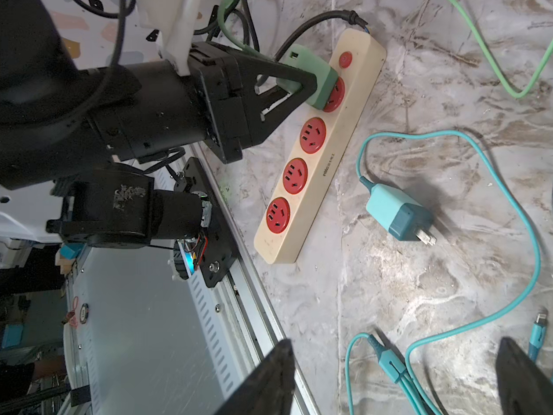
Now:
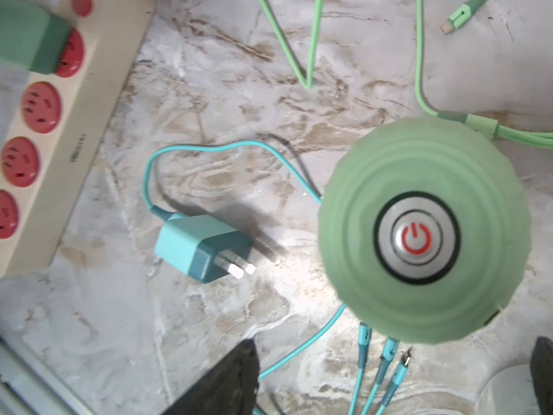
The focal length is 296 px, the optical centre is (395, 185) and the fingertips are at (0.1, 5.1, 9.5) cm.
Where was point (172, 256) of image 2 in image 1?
[378, 212]
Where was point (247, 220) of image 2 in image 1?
[432, 200]
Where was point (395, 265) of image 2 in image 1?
out of view
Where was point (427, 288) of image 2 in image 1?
out of view
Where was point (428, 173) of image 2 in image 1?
out of view
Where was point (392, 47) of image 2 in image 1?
out of view
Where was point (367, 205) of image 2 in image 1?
out of view
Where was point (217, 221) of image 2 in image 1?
[408, 196]
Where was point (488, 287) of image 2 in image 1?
out of view
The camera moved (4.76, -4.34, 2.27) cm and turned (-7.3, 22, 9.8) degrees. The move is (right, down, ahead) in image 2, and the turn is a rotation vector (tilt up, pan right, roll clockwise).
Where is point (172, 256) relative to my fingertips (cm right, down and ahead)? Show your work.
In image 1: (378, 212)
Lens distortion: small
Without the rotation = (378, 212) rotated by (7.3, -22, -9.8) degrees = (258, 188)
Parallax in x = 258 − 172 = 86 px
Pixels from centre = 258 − 395 = -137 px
Depth = (focal length × move right − pixels from centre × move ahead) / parallax = (296 × 4.76 − (-137) × 2.27) / 86 = (1408.96 − (-310.99)) / 86 = 1719.95 / 86 = 20.0 cm
Right of the camera ≈ -15.2 cm
Down from the camera ≈ 4.4 cm
From the fingertips = (right, down, depth) − fingertips = (-15.2, 4.4, 20.0) − (0.1, 5.1, 9.5) = (-15.3, -0.7, 10.5) cm
Between the fingers? no
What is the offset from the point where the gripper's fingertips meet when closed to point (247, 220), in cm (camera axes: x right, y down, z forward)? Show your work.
In image 1: (432, 200)
Lens distortion: small
Without the rotation = (432, 200) rotated by (7.3, -22, -9.8) degrees = (316, 165)
Parallax in x = 316 − 247 = 69 px
Pixels from centre = 316 − 395 = -79 px
Depth = (focal length × move right − pixels from centre × move ahead) / parallax = (296 × 4.76 − (-79) × 2.27) / 69 = (1408.96 − (-179.33)) / 69 = 1588.29 / 69 = 23.0 cm
Right of the camera ≈ -11.6 cm
Down from the camera ≈ 2.5 cm
From the fingertips = (right, down, depth) − fingertips = (-11.6, 2.5, 23.0) − (0.1, 5.1, 9.5) = (-11.7, -2.6, 13.5) cm
Between the fingers? no
